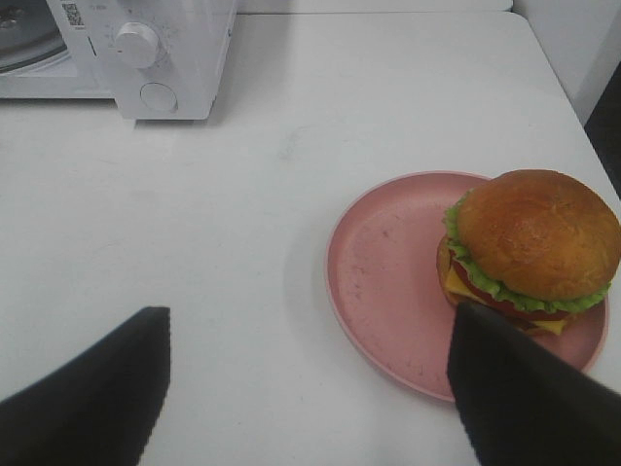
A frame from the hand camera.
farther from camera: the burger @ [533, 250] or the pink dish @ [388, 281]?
the pink dish

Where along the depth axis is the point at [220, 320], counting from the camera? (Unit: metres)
0.390 metres

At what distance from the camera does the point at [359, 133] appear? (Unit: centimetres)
51.9 centimetres

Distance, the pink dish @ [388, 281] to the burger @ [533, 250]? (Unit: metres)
0.128 metres

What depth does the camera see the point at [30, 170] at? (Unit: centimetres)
49.6 centimetres

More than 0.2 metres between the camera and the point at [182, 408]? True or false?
true

